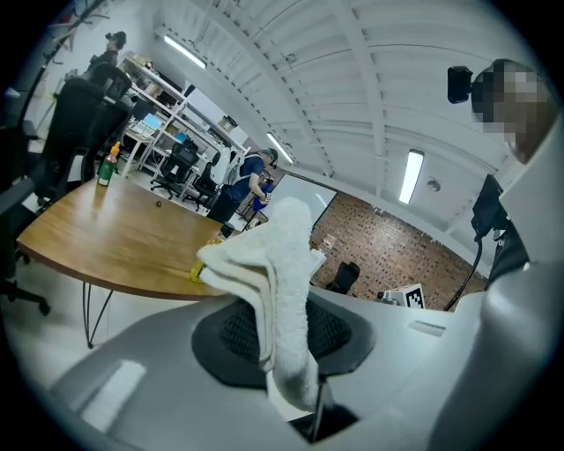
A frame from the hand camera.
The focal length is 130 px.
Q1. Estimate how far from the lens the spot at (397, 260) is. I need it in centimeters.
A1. 215.5 cm.

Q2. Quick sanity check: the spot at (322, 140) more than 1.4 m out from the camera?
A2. Yes.

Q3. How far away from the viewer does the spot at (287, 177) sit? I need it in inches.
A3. 95.6 in.

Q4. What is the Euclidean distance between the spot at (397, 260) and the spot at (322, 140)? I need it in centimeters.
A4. 311.6 cm.

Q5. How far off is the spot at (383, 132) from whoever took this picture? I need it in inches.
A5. 56.3 in.

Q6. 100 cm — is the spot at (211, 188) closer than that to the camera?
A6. No.

